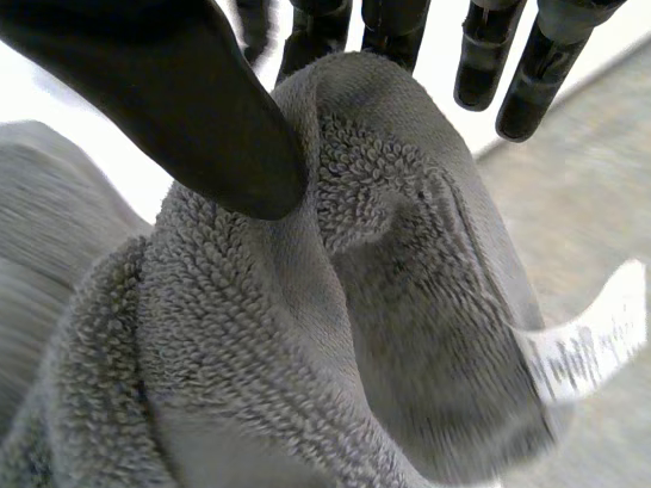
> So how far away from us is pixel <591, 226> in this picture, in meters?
0.643 meters or so.
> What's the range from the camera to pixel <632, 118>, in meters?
It's roughly 0.684 meters from the lens.
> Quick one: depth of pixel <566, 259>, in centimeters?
Around 64.4 centimeters.
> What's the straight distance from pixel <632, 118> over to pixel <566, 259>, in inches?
approx 9.6 inches
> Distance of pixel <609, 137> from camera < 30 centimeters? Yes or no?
no
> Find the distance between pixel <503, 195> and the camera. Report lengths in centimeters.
Pixel <503, 195> sits about 76.4 centimeters away.
